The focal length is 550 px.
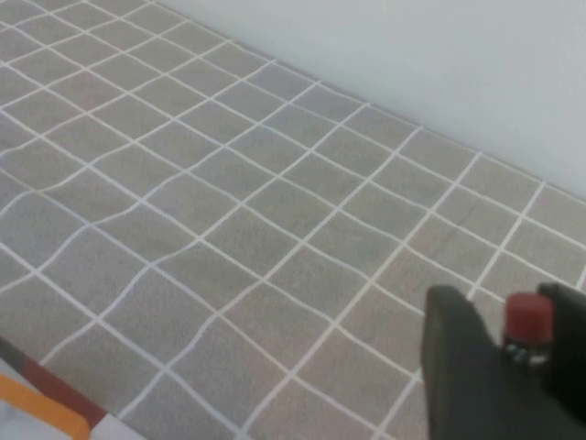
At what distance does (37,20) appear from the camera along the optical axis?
0.498 metres

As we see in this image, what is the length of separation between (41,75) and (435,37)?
11.86 inches

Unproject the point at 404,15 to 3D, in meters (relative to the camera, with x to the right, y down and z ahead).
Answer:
(0.085, -0.152, 0.401)

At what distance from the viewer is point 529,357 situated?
0.108 meters

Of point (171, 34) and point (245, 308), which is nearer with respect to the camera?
point (245, 308)

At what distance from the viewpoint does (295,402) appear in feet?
0.869

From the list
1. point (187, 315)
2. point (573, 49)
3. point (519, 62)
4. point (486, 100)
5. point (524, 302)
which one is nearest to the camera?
point (524, 302)

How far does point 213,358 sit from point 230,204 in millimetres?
113

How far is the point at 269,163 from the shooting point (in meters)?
0.390

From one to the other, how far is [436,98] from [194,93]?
0.617 feet

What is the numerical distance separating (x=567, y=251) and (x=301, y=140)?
195 mm

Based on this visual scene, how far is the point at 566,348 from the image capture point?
0.096 metres

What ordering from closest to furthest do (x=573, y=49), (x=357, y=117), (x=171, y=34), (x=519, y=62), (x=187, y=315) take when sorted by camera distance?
(x=187, y=315), (x=573, y=49), (x=519, y=62), (x=357, y=117), (x=171, y=34)

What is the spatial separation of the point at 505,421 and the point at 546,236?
0.337m

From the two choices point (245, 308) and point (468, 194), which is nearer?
point (245, 308)

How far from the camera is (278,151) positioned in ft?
1.314

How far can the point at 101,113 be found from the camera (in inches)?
16.20

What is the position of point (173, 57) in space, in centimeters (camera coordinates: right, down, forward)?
(-9.6, -14.5, 47.7)

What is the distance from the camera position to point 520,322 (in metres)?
0.112

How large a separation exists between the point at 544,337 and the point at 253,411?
182mm

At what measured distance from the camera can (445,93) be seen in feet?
1.371

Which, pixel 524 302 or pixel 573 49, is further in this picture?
pixel 573 49

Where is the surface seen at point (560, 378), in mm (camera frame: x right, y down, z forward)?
(48, 27, 98)
